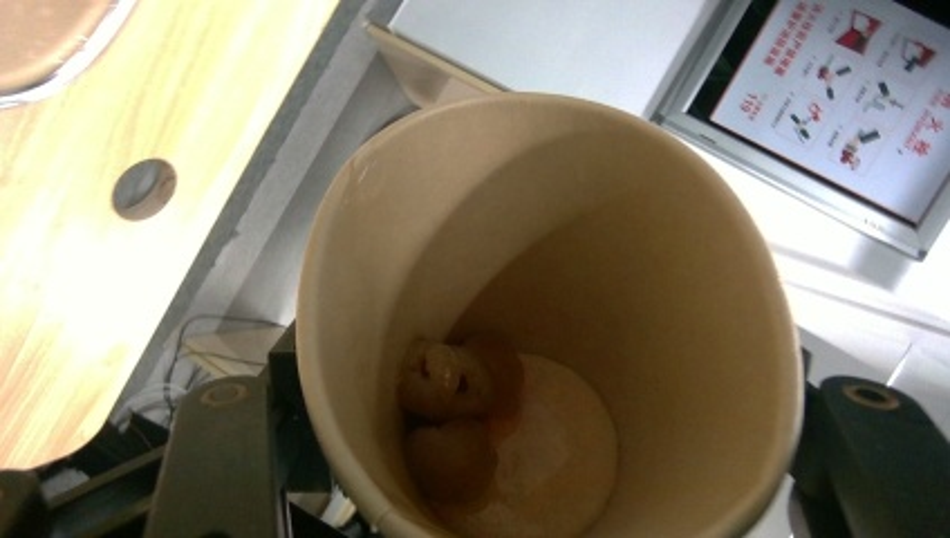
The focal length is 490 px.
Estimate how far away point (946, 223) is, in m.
1.252
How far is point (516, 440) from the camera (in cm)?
13.0
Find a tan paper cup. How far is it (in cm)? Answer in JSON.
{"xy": [525, 218], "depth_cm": 11.9}
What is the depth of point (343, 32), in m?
1.438
